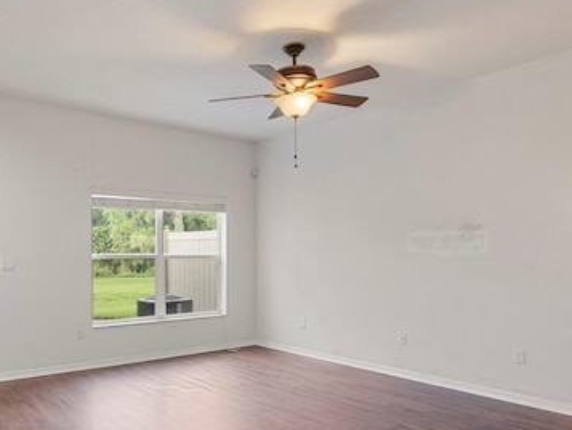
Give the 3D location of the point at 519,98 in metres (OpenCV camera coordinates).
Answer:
(1.94, -0.97, 4.73)

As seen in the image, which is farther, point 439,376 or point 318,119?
point 318,119

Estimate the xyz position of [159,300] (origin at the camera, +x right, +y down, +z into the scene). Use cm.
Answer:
(-159, 107, 617)

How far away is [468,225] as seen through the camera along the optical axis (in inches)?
198

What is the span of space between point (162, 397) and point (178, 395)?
0.15 meters

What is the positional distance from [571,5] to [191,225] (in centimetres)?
454

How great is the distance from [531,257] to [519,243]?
0.15m

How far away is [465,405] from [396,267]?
155 centimetres

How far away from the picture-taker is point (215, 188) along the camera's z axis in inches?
264

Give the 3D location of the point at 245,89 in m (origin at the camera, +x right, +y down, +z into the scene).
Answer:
(-0.40, -1.19, 4.97)

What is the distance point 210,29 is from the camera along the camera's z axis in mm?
3651

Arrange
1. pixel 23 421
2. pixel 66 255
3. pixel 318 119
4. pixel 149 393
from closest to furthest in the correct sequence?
pixel 23 421 → pixel 149 393 → pixel 66 255 → pixel 318 119

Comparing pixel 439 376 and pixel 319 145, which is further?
pixel 319 145

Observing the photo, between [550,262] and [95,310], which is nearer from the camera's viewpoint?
[550,262]

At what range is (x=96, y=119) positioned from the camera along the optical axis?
5606 mm

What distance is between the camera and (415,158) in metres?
5.45

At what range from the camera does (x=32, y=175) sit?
5.07 metres

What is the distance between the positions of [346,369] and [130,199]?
313 centimetres

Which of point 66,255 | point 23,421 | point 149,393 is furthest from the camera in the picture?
point 66,255

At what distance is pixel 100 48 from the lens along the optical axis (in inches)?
152

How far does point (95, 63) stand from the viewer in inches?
163

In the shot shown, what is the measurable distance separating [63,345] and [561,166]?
4949 mm

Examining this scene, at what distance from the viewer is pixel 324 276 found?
245 inches
